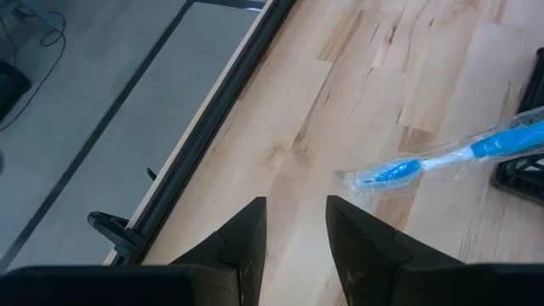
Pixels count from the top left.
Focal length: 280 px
Along the gripper's pointing direction, the blue brush near (389, 175) lies ahead of the fingertips by 1.9 cm.
Lining my fingers up with the blue brush near (389, 175) takes a sideways move of 4.3 cm to the right.
